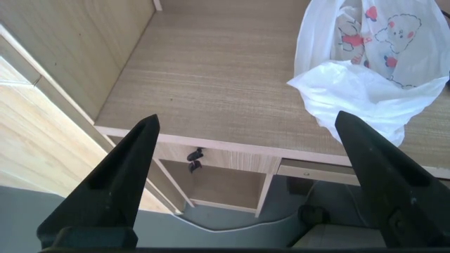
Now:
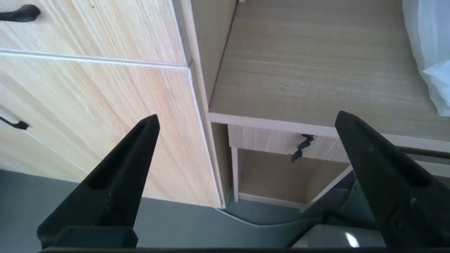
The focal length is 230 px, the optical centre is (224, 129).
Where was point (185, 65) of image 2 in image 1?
[29, 83]
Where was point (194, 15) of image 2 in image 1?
[13, 36]
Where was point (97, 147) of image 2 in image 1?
[18, 157]
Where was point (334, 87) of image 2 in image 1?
[223, 97]
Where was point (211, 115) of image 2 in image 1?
[97, 128]
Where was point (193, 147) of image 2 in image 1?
[100, 157]
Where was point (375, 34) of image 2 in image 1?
[281, 42]
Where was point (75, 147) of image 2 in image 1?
[0, 158]
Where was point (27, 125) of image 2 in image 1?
out of view
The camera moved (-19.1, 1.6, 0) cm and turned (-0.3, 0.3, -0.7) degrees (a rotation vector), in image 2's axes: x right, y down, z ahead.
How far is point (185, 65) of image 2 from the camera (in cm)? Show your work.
In image 1: (29, 83)
Lens distortion: small
Without the rotation = (29, 83) rotated by (0.3, -0.3, 0.7) degrees = (27, 79)
Parallax in x = 27 - 185 = -158 px
Pixels from centre = 27 - 224 = -197 px
Depth = (focal length × move right - pixels from centre × move ahead) / parallax = (230 × (-19.1) - (-197) × 0) / (-158) = (-4393 - 0) / (-158) = -4393 / (-158) = 27.8 cm
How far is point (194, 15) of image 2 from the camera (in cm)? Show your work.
In image 1: (13, 36)
Lens distortion: small
Without the rotation = (13, 36) rotated by (0.3, -0.3, 0.7) degrees = (11, 32)
Parallax in x = 11 - 194 = -183 px
Pixels from centre = 11 - 224 = -213 px
Depth = (focal length × move right - pixels from centre × move ahead) / parallax = (230 × (-19.1) - (-213) × 0) / (-183) = (-4393 - 0) / (-183) = -4393 / (-183) = 24.0 cm
